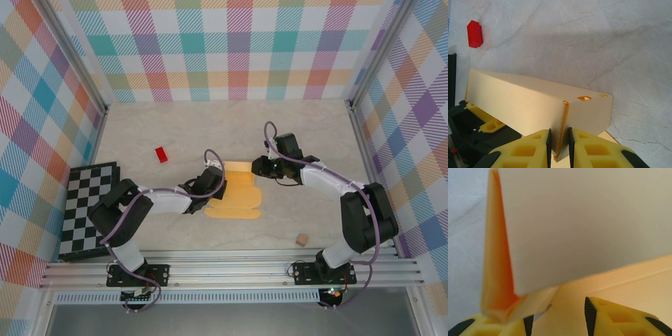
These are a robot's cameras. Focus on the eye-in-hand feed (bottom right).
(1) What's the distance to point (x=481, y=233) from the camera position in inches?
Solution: 5.7 inches.
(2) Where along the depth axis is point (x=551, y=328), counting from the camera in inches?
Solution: 4.5 inches.
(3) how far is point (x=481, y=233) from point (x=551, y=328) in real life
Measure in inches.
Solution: 4.6 inches.
